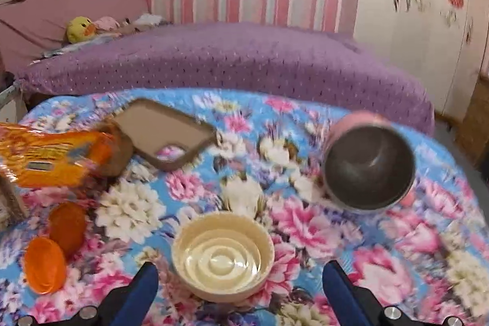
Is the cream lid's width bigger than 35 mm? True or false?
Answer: true
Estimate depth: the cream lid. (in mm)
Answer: 134 mm
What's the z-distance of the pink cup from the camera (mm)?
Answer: 188 mm
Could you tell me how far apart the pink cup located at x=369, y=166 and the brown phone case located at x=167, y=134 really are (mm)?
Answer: 200 mm
